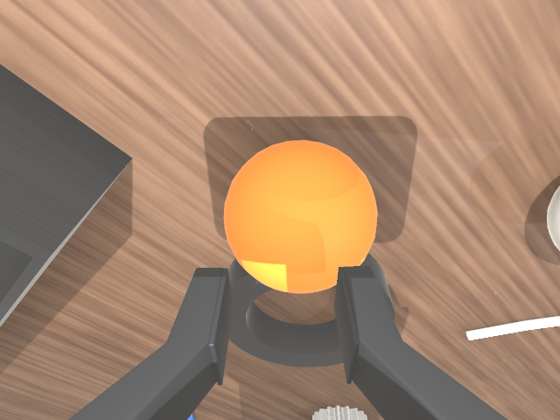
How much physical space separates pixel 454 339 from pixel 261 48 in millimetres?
251

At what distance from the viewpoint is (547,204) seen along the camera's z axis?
177 mm

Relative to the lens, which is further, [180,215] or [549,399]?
[549,399]

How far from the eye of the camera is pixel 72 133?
15.2 centimetres

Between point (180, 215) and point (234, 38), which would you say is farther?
point (180, 215)

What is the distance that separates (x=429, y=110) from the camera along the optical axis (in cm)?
14.9

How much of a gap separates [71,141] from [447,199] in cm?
18.9

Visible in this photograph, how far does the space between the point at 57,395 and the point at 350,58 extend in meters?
0.433

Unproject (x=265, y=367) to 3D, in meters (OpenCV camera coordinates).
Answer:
(-0.013, 0.141, 0.296)

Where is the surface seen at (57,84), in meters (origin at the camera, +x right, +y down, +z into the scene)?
(-0.101, -0.057, 0.150)

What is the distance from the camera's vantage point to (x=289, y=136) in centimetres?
16.0

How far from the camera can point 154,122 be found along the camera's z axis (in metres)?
0.159

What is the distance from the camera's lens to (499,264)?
0.205 meters

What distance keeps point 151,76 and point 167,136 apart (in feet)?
0.093

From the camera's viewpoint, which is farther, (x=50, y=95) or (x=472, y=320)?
(x=472, y=320)

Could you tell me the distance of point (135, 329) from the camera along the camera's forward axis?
0.269 meters

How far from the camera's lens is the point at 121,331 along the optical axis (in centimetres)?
27.1
